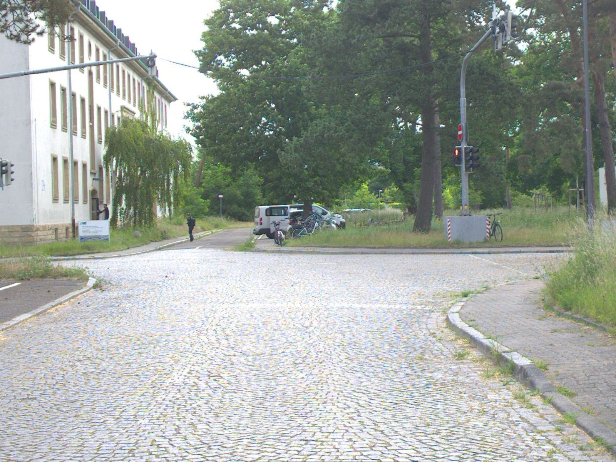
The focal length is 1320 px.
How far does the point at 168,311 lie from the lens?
788 inches

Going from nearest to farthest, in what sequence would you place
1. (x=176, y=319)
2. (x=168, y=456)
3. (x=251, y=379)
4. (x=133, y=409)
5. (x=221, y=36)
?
(x=168, y=456), (x=133, y=409), (x=251, y=379), (x=176, y=319), (x=221, y=36)

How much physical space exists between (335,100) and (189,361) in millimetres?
39095

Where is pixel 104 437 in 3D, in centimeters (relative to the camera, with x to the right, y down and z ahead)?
(-139, 140, 900)

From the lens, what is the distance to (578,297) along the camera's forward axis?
54.3 ft

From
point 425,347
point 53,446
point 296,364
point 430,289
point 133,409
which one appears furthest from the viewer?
point 430,289

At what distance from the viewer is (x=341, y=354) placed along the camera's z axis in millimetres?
13671

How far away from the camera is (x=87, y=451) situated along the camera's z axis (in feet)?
27.6

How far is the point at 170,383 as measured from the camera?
37.8ft

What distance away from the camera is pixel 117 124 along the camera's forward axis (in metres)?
78.9

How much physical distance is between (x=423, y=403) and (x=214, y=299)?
12.4m

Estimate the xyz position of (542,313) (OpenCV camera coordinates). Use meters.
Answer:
(3.06, 1.08, 17.18)

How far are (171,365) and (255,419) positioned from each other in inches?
136

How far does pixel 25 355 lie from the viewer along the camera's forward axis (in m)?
14.4

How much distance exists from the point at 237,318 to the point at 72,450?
968cm

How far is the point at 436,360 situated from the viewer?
13.3m

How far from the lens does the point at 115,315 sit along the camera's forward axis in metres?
19.4

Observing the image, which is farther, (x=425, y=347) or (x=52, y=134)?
(x=52, y=134)

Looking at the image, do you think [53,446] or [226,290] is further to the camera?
[226,290]

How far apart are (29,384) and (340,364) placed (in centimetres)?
298

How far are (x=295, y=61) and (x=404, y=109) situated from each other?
51.7 feet

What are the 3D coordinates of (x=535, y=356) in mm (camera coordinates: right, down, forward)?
(2161, 1181, 12483)

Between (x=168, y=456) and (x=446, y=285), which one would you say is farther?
(x=446, y=285)
